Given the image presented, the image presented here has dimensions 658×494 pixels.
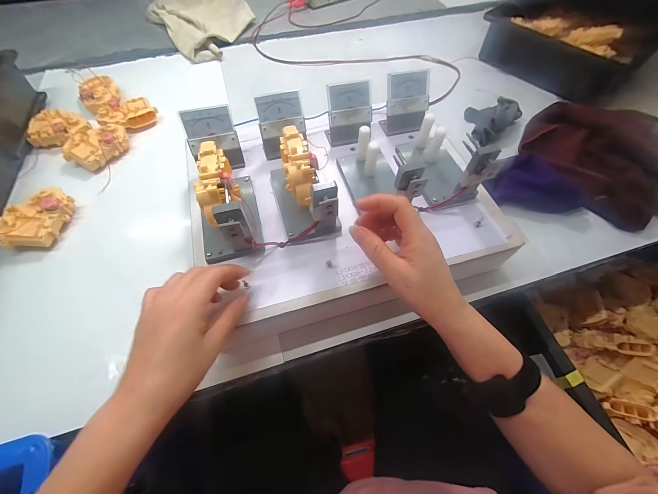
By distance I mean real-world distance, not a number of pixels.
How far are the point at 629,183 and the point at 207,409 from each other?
78.7cm

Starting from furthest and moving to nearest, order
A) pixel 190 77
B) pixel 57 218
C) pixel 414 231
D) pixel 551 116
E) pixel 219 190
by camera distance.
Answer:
pixel 190 77 > pixel 551 116 > pixel 57 218 > pixel 219 190 > pixel 414 231

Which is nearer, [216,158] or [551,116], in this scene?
[216,158]

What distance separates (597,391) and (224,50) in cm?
107.1

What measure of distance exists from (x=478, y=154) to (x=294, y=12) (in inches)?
32.00

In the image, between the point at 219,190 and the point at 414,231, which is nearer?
the point at 414,231

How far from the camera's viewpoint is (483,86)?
2.146 ft

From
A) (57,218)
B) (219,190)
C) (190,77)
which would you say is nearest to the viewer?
(219,190)

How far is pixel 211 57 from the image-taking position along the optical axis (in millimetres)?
681

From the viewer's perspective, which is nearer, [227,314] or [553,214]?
[227,314]

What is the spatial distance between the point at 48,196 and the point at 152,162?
16.3 cm

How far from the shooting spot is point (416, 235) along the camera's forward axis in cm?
26.4

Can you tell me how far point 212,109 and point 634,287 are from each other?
92.3cm

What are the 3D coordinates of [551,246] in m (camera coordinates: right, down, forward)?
(0.344, 0.000, 0.435)

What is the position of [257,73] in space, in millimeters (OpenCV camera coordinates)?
(-169, -408, 662)

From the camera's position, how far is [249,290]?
0.316 metres

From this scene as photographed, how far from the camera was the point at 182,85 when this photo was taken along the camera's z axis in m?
0.634

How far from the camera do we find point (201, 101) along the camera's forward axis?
609mm

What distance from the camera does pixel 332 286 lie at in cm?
32.2

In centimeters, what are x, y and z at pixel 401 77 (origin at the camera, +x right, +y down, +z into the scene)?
(10.5, -24.6, 40.8)

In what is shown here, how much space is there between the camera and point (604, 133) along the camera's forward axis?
478mm

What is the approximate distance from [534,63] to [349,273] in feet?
2.356

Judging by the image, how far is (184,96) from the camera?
614mm
